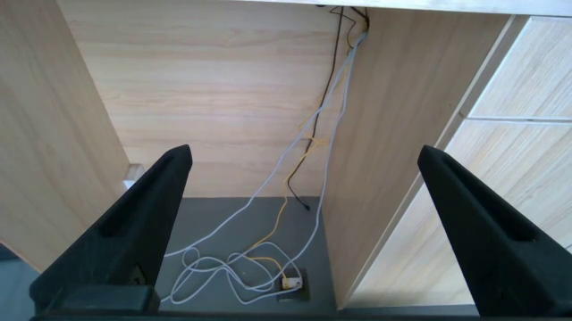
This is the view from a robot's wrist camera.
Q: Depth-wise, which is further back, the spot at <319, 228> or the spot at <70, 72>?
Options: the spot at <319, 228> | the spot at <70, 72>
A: the spot at <319, 228>
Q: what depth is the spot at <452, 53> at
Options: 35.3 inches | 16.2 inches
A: 16.2 inches
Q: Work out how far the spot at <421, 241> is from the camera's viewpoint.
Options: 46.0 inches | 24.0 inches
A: 24.0 inches
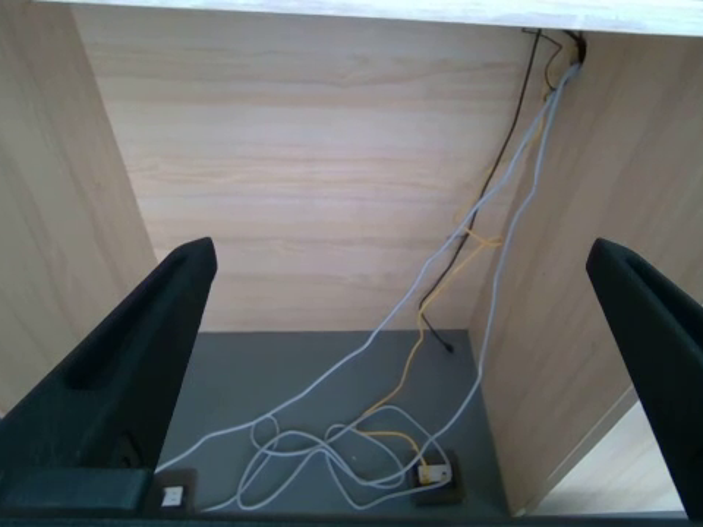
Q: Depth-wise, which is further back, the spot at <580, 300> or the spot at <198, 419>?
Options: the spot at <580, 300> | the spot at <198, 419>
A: the spot at <198, 419>
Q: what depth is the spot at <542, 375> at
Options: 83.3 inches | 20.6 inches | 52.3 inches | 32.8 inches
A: 32.8 inches
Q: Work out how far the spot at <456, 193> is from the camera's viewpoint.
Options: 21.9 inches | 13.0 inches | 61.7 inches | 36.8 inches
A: 36.8 inches
